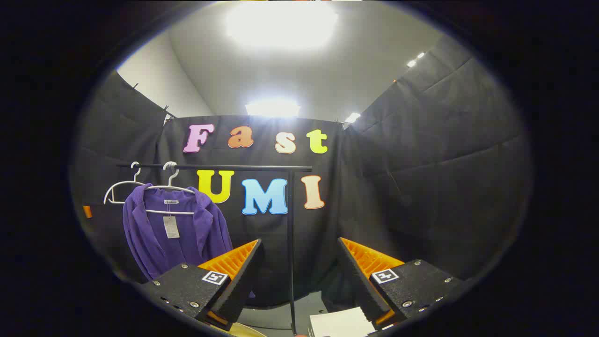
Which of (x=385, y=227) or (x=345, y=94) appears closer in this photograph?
(x=385, y=227)

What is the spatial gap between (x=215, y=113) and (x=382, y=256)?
4098mm

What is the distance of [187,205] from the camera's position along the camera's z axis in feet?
1.305

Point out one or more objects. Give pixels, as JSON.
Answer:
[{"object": "jacket", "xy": [175, 229]}]

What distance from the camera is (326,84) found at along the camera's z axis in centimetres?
238.0

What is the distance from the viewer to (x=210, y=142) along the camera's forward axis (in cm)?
117.1

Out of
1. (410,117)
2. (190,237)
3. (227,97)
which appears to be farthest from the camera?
(227,97)

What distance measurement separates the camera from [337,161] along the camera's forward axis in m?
1.297

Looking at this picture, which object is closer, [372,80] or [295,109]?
[372,80]

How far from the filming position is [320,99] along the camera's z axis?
2.894 metres

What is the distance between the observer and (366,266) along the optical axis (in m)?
0.084

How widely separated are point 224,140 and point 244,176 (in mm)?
439

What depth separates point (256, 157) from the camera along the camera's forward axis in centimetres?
122.0

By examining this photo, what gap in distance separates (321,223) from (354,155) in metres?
0.667

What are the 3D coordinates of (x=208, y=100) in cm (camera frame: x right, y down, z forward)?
(-200.8, -178.9, 250.3)

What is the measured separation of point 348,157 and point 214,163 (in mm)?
1138

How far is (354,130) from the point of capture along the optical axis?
3.786ft

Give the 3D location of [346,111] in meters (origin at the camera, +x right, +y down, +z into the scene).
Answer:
(1.134, -1.691, 3.311)
